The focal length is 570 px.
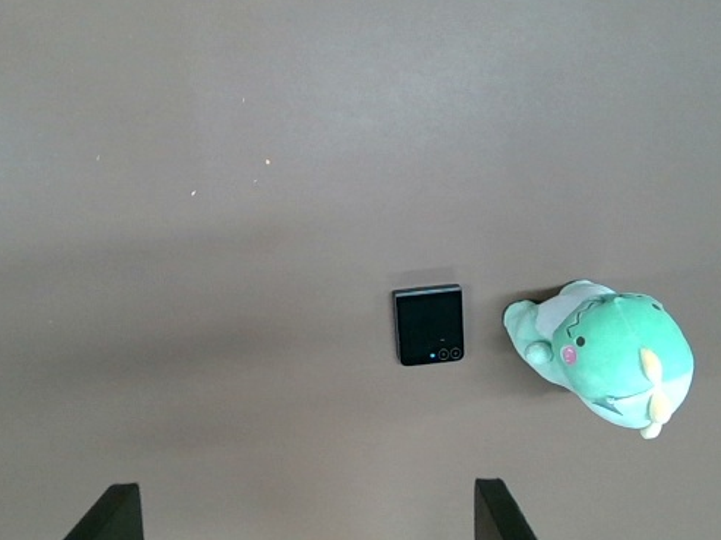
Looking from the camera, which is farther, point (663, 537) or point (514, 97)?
point (663, 537)

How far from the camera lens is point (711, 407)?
648 mm

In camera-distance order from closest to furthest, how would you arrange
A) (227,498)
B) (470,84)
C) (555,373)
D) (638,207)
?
(555,373)
(470,84)
(638,207)
(227,498)

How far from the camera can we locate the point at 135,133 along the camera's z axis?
0.547m

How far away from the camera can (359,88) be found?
55.2cm

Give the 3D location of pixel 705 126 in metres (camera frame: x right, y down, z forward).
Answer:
(0.348, -0.145, 0.580)

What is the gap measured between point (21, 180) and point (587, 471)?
688 millimetres

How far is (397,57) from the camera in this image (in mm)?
548

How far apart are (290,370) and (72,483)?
0.921ft

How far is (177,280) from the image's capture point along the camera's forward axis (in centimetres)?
57.9

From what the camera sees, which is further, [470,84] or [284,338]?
[284,338]

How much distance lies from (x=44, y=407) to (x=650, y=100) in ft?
2.317

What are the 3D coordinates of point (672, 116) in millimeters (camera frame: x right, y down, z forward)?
(312, -154, 576)

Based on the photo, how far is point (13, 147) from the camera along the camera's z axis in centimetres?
54.2

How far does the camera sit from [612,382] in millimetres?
437

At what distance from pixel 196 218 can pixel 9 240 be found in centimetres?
19.1

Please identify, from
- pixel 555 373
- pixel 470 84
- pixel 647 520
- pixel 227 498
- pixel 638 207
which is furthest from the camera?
pixel 647 520

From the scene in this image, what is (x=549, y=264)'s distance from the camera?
1.968ft

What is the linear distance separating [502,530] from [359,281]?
474mm

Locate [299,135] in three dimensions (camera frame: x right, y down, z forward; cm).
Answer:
(-6.0, -13.2, 55.7)

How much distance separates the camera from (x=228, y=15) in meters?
0.530

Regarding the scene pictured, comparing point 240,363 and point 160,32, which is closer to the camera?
point 160,32

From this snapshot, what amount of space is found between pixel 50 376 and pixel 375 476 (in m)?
0.372
